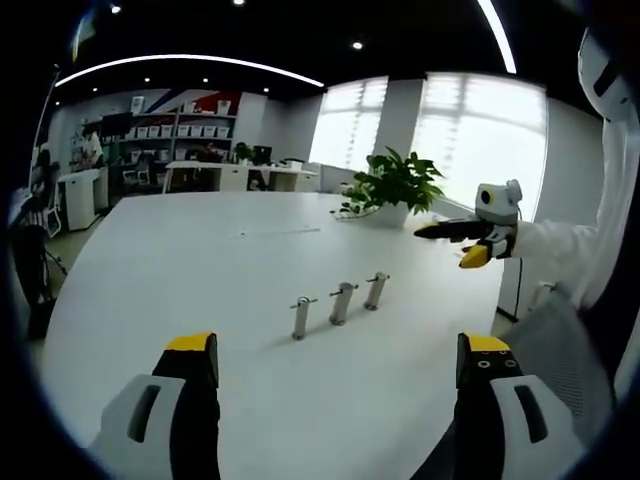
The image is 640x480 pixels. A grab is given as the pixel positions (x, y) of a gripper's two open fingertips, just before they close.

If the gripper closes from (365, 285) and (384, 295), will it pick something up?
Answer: Yes

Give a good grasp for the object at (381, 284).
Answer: [[365, 283], [385, 297]]

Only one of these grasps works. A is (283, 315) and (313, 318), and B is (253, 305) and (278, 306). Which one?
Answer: A

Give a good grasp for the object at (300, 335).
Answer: [[290, 310], [309, 329]]

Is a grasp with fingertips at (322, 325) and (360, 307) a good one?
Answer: No

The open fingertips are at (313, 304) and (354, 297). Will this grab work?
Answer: Yes

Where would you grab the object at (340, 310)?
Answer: [[312, 306], [360, 302]]

